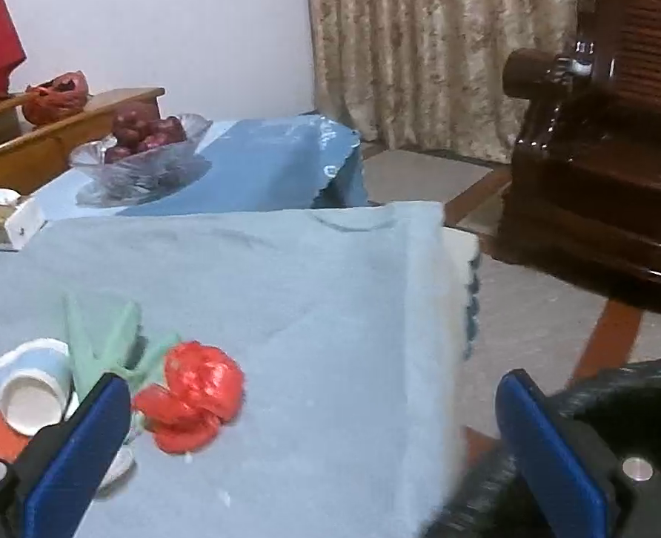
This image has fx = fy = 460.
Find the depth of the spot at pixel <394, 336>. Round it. About 34 centimeters from the camera.
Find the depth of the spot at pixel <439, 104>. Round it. About 214 centimeters from the camera.
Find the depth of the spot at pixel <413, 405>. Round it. About 28 centimeters from the camera.
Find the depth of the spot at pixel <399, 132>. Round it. About 236 centimeters from the camera.
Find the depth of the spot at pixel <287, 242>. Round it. About 50 centimeters from the camera.
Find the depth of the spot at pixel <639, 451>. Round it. About 25 centimeters from the camera.
